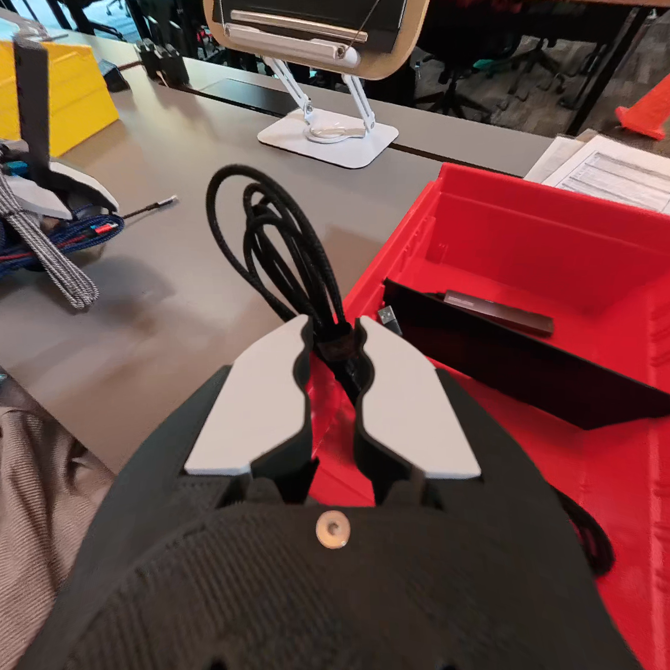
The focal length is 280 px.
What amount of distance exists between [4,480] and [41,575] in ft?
0.308

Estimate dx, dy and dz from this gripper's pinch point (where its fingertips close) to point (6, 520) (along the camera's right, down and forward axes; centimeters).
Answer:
(-28.2, 16.7, 9.6)

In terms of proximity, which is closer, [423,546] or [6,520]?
[423,546]

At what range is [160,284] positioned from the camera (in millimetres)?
325

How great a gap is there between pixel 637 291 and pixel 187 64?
106.9 cm

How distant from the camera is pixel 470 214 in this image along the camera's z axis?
27.8 cm

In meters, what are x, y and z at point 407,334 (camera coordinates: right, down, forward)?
(0.066, 0.000, 0.254)

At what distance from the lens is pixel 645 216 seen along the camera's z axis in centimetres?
21.8

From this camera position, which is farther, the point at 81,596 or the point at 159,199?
the point at 159,199

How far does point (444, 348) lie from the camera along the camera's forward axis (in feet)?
0.794

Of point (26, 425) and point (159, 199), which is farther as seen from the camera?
point (159, 199)

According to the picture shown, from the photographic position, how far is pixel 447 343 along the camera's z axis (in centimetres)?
23.4

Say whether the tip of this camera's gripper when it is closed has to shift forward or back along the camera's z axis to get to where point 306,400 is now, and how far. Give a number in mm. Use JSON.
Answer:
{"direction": "back", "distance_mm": 63}

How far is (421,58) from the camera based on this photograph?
2.008m

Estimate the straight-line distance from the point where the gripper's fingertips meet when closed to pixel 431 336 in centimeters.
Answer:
12.4

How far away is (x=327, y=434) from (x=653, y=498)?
0.202 m

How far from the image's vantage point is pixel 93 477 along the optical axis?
0.305 m

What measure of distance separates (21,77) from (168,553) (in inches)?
13.89

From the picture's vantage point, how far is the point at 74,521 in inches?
10.41

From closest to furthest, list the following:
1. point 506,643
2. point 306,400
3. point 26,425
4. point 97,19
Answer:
point 506,643 < point 306,400 < point 26,425 < point 97,19

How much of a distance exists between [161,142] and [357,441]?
0.663 m

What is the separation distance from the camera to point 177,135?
528mm

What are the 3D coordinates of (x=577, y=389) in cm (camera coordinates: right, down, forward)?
(17.1, 3.9, 19.8)

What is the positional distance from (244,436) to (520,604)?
0.198 feet

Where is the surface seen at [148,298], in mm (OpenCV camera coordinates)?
(-208, -40, 313)

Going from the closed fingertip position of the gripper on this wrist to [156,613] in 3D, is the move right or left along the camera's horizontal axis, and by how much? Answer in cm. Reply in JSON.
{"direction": "left", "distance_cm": 2.6}

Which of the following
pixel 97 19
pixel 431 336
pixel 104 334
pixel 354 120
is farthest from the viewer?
pixel 97 19
